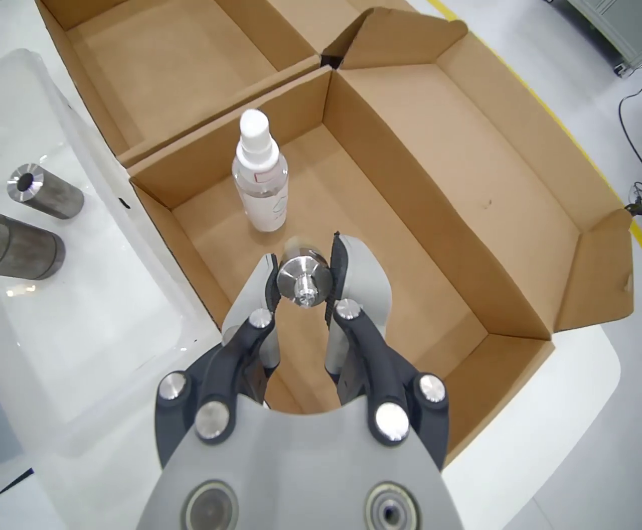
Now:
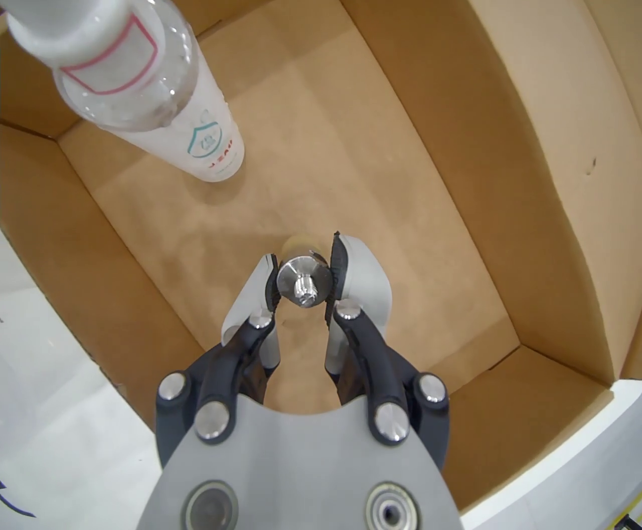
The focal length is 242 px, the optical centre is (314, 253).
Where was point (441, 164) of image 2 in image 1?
[403, 215]
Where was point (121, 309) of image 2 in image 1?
[218, 301]
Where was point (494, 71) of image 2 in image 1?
[414, 164]
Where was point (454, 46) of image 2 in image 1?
[394, 155]
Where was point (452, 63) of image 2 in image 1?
[395, 163]
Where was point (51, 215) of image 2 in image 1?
[181, 246]
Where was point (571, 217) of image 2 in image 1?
[473, 229]
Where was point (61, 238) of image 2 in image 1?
[188, 258]
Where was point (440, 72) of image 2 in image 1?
[390, 167]
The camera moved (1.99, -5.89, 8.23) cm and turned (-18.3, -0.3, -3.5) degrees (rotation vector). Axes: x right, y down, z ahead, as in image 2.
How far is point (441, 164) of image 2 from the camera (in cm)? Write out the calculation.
Same point in image 1: (403, 215)
Lens distortion: small
Corrected for the turn = (403, 215) rotated by (18.3, 0.3, 3.5) degrees = (419, 135)
Shift in y = 135 − 164 = -29 px
Pixels from centre = 135 − 253 = -118 px
Depth = (focal length × move down − pixels from centre × move ahead) ÷ shift = (242 × (-5.89) − (-118) × 8.23) ÷ (-29) = (-1425.38 − (-971.14)) ÷ (-29) = -454.24 ÷ (-29) = 15.7 cm
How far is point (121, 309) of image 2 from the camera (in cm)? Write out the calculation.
Same point in image 1: (218, 301)
Lens distortion: too large to triangulate
Estimated depth ≈ 12.1 cm
